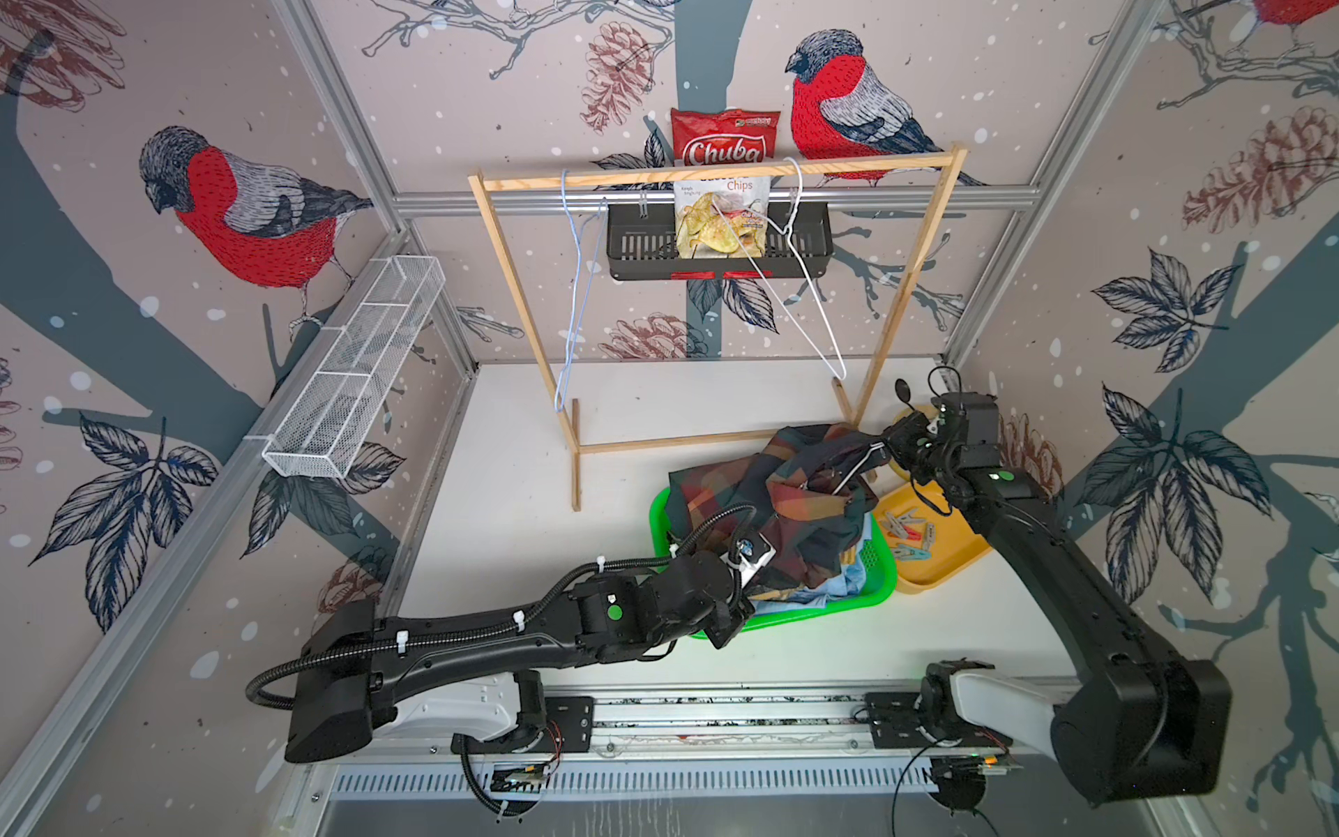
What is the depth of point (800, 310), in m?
1.20
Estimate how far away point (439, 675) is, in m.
0.44
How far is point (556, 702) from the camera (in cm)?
76.3
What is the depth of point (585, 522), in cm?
98.1
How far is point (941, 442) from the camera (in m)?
0.65
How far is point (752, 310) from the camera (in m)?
1.20
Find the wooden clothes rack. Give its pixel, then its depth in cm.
(847, 427), 96.6 cm
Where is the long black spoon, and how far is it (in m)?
(902, 388), 1.073 m
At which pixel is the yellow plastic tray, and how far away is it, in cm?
(928, 545), 92.4 cm
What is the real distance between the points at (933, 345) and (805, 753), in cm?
93.3
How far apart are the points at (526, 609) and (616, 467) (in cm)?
56.2
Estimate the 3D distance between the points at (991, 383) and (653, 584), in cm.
96.3
